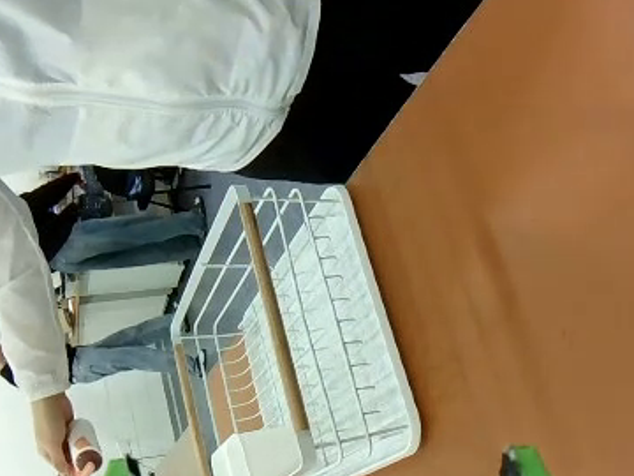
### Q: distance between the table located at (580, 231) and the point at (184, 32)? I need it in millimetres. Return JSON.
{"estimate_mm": 435}

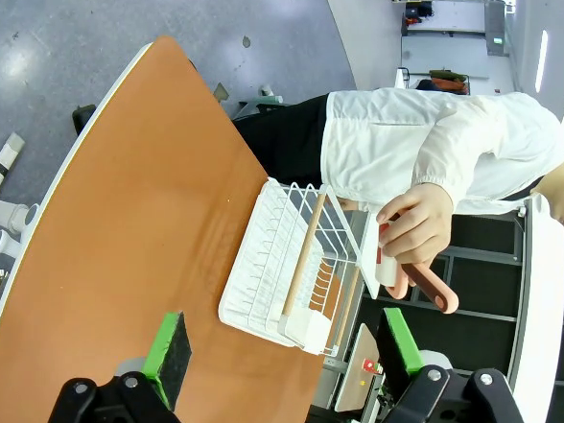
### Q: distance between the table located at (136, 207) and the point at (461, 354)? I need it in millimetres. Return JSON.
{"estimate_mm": 5100}

